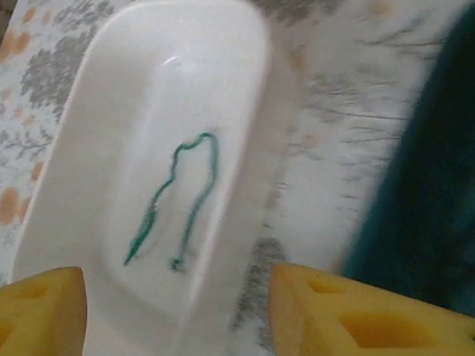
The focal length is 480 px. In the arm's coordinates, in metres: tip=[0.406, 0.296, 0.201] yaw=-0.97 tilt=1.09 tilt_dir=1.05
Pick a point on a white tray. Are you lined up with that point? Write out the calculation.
White tray: pixel (144, 50)
Spot straight below the gripper: (429, 325)
Error right in the picture ≈ -0.145 m
Error up in the picture ≈ 0.201 m
Picture right, in the arm's axes = (cos(yaw), sin(yaw)) = (cos(-0.97), sin(-0.97)) = (0.565, -0.825)
Picture up, in the arm's axes = (-sin(yaw), cos(yaw)) = (0.825, 0.565)
Move = error right × picture right + error up × picture up = -0.145 × (0.565, -0.825) + 0.201 × (0.825, 0.565) = (0.084, 0.233) m
Target = tip + move = (0.406, 0.296) + (0.084, 0.233) = (0.490, 0.529) m
Distance to move = √(0.084² + 0.233²) = 0.248 m
Lined up (within 0.02 m)? 0.248 ≥ 0.02, so no
